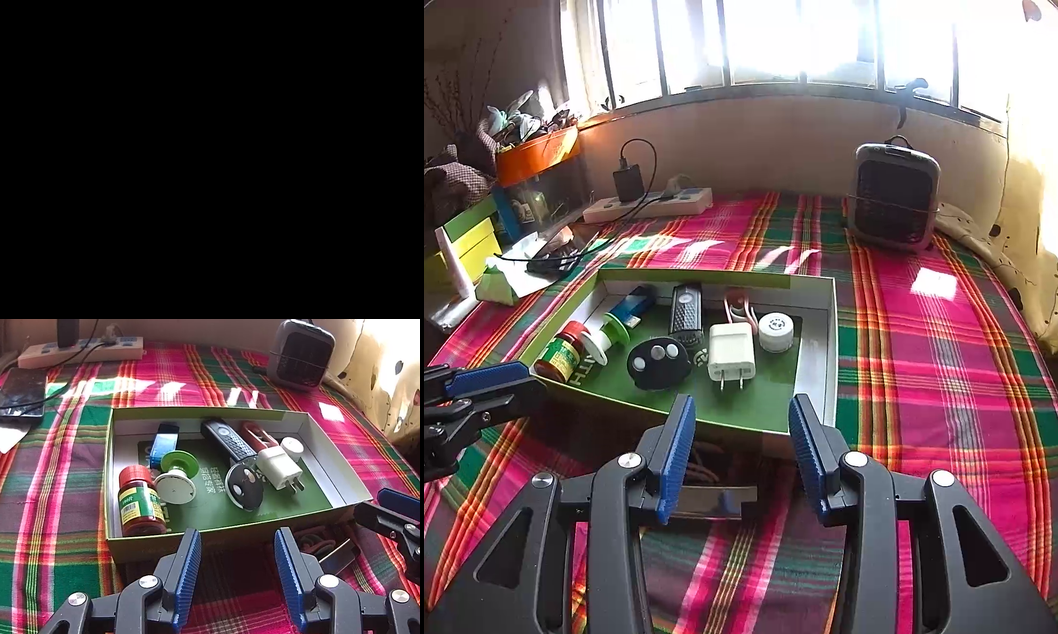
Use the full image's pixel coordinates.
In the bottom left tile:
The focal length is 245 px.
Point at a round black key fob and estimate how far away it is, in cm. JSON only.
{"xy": [245, 488], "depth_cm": 21.0}
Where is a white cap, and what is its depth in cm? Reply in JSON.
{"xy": [292, 448], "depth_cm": 26.9}
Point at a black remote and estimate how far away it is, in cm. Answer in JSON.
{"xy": [228, 440], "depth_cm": 24.3}
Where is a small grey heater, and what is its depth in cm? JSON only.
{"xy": [300, 355], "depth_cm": 40.5}
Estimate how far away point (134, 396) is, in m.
0.295
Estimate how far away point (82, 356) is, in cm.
33.9
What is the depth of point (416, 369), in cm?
49.9
